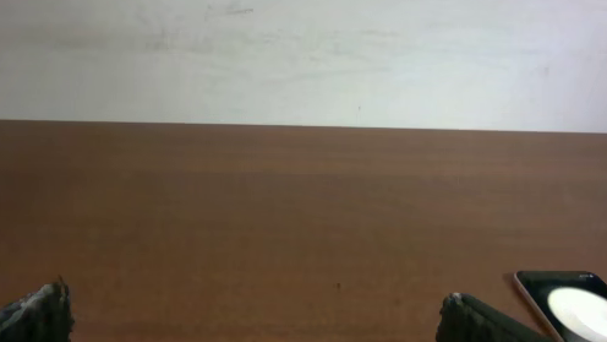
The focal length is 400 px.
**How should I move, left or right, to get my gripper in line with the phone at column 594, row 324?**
right

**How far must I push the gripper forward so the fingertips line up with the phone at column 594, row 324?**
15 centimeters

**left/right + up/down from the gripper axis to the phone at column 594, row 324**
right by 25 centimeters, down by 16 centimeters

